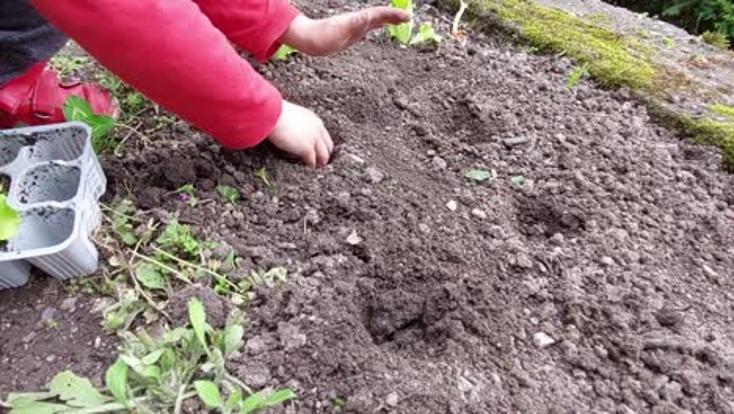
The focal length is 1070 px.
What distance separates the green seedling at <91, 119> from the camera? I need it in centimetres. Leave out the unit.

81.9

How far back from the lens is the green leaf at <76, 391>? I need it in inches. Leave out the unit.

25.7

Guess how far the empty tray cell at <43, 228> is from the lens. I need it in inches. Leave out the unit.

28.7

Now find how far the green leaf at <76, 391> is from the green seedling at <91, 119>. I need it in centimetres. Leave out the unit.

24.7

